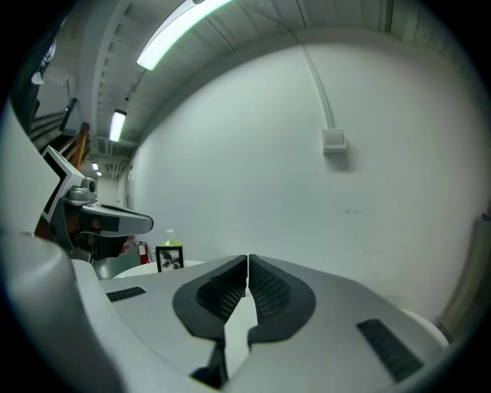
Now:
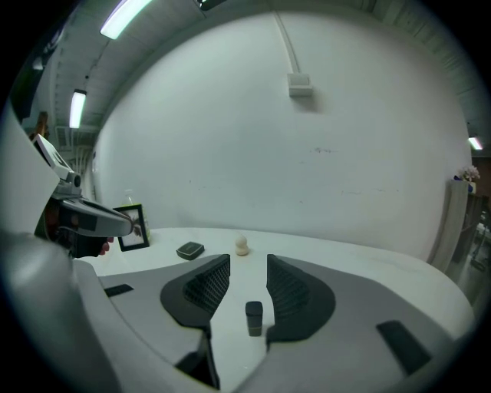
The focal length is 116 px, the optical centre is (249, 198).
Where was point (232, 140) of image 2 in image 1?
[266, 194]
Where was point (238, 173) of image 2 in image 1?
[270, 225]
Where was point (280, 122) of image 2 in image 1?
[312, 181]
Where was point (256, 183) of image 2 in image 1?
[286, 236]
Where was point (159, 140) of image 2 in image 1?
[197, 178]
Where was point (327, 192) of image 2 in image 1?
[351, 250]
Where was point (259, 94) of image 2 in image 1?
[293, 148]
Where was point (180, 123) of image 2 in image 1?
[217, 166]
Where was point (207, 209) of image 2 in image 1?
[238, 251]
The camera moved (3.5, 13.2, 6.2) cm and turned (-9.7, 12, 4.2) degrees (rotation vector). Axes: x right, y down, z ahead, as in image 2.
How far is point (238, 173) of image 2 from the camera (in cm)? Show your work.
Same point in image 1: (270, 225)
Lens distortion: small
Corrected for the turn = (270, 225) rotated by (9.7, -12, -4.2) degrees = (246, 204)
Parallax in y = 204 - 173 = 31 px
Pixels from centre = 204 - 198 = 6 px
Depth = (focal length × move down - pixels from centre × move ahead) / parallax = (116 × 13.2 - 6 × 6.2) / 31 = (1531.2 - 37.2) / 31 = 1494 / 31 = 48.2 cm
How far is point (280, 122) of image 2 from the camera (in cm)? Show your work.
Same point in image 1: (312, 181)
Lens distortion: too large to triangulate
Depth by eye ≈ 39.3 cm
